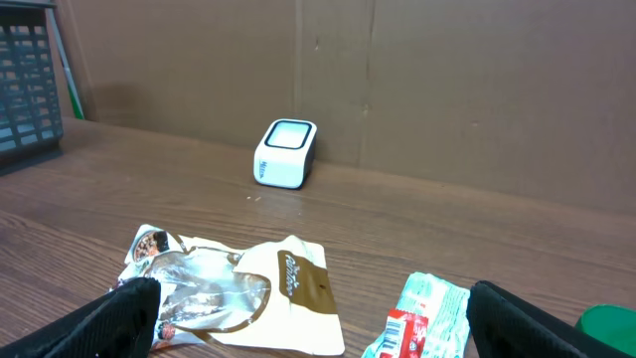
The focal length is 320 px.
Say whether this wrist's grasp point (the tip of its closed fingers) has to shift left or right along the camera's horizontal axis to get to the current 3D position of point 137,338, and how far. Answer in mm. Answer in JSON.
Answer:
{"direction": "left", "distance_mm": 47}

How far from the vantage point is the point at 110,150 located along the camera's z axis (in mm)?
697

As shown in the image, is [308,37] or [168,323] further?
[308,37]

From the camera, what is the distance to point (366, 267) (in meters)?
0.382

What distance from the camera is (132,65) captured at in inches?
31.58

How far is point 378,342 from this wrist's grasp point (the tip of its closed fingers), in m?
0.217

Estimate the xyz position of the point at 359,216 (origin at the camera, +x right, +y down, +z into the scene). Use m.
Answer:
(0.067, 0.058, 0.486)

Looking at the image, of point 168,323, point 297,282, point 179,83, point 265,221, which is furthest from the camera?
point 179,83

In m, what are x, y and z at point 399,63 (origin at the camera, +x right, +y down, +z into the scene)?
(0.149, -0.200, 0.562)

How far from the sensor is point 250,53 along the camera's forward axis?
26.07 inches

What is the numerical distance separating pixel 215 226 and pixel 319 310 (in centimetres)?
20.9

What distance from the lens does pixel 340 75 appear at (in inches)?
23.99

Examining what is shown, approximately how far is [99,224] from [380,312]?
39.2 centimetres

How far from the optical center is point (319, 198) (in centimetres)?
53.5

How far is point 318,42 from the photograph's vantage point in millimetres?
601

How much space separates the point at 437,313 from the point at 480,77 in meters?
0.403

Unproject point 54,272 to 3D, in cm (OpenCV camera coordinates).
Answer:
(-29.2, 10.7, 35.7)

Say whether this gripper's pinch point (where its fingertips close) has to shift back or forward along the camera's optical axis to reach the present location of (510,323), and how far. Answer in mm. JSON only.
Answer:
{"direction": "back", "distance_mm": 21}

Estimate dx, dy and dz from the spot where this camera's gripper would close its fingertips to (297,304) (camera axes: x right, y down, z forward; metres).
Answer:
(-0.016, 0.084, 0.205)

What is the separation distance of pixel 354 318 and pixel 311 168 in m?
0.365

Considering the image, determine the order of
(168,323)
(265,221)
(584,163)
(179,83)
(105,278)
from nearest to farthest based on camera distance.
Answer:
(168,323), (105,278), (265,221), (584,163), (179,83)

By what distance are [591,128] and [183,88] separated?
803mm

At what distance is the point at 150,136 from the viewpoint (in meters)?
0.787

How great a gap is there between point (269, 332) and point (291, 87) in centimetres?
49.5

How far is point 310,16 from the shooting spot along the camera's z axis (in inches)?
23.12

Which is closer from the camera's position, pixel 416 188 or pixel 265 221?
pixel 265 221

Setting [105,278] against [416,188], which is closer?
[105,278]
